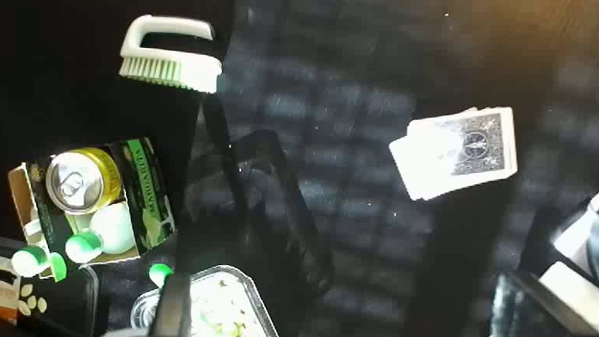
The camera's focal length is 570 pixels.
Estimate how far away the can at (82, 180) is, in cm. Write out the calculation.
Real size: about 6.4 cm
Endpoints: (49, 194), (116, 167)
Apparent size = sqrt((116 - 49)^2 + (194 - 167)^2) = 72 px
Depth = focal length * real size / apparent size = 570 * 6.4 / 72 = 50.7 cm
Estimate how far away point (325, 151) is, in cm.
59.5
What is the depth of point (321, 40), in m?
0.57
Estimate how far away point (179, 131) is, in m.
0.62
